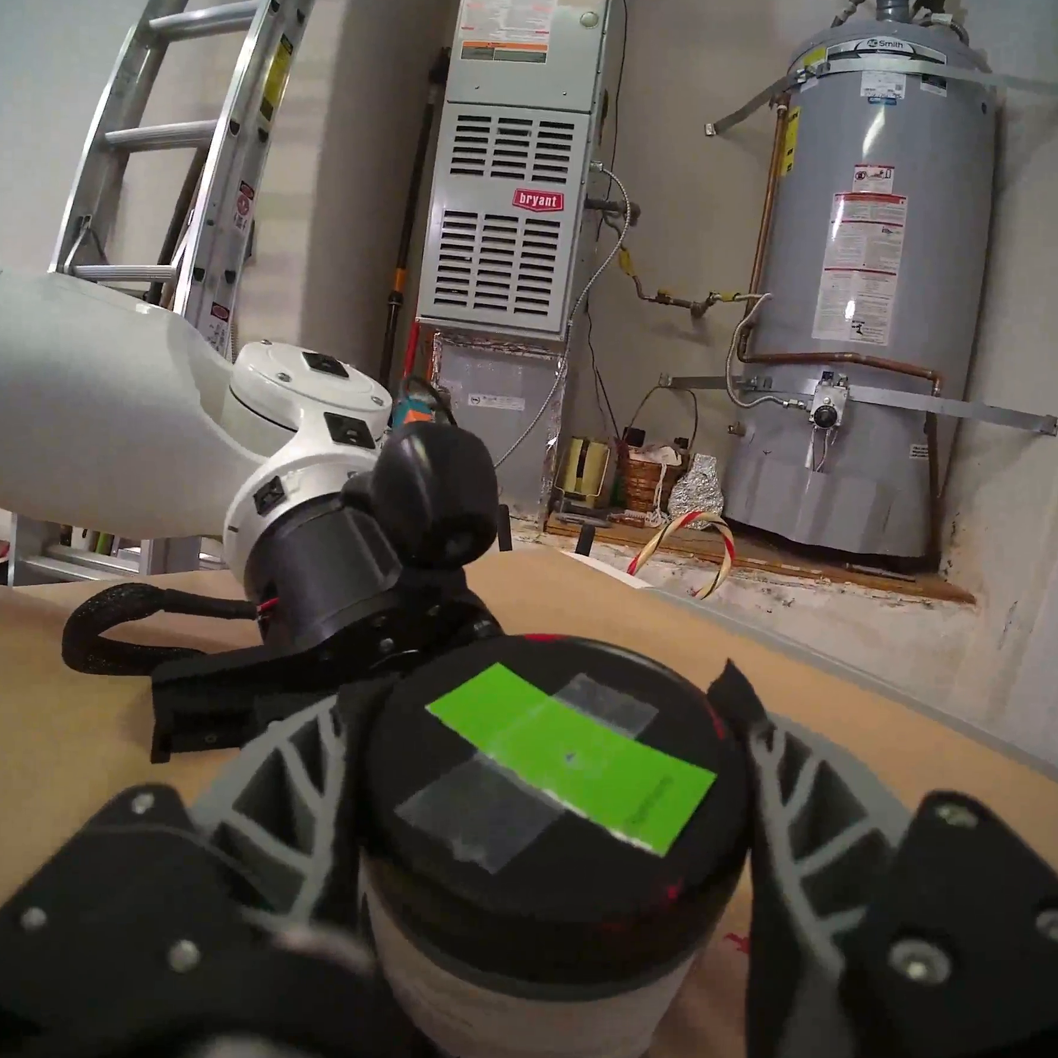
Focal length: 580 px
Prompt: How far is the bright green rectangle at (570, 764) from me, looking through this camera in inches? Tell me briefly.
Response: The range from the camera to the bright green rectangle at (570, 764) is 3.7 inches.

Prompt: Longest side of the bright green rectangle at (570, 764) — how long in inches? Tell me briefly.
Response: At its longest, the bright green rectangle at (570, 764) measures roughly 1.9 inches.

